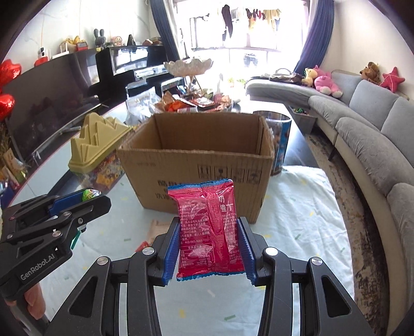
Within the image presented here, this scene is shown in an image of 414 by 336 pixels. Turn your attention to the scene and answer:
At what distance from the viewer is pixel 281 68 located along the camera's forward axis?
2640mm

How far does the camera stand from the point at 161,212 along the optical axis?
1.007 feet

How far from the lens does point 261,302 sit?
16.8 centimetres

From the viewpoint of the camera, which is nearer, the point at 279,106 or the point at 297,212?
the point at 297,212

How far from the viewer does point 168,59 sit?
205.0 cm

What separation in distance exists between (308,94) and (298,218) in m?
1.740

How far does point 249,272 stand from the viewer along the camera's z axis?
0.071 m

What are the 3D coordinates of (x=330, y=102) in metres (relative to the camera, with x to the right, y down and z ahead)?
(1.150, -0.715, 1.051)

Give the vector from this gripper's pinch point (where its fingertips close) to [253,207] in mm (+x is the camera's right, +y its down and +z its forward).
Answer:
(69, 10, 111)

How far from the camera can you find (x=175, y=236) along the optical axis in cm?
9.2

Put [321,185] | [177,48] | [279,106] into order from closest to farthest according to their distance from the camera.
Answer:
[321,185] → [279,106] → [177,48]

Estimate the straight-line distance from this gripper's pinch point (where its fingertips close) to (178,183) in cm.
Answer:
11.8

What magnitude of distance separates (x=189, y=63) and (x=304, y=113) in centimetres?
154.9

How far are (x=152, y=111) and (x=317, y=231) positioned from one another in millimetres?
649

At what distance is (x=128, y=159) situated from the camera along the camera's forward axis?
0.727 feet

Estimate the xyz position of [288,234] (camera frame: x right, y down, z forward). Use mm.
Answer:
(143, 102, 250)

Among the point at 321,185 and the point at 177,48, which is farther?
the point at 177,48

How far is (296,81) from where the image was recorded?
1.574 m

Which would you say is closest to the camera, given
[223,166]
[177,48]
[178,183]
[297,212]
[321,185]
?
[223,166]

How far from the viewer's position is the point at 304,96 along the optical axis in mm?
1350

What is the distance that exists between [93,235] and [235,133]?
0.372 metres

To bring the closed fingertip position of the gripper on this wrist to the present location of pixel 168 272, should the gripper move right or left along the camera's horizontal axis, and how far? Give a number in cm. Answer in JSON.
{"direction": "left", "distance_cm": 2.2}

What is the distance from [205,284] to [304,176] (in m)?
0.330

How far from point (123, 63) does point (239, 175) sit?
2117mm

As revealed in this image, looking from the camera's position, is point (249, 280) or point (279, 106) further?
point (279, 106)

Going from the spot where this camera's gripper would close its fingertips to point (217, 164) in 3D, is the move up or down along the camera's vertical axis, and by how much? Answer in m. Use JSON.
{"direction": "up", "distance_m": 0.052}

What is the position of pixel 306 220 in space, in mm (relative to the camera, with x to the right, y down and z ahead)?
(194, 84, 266)
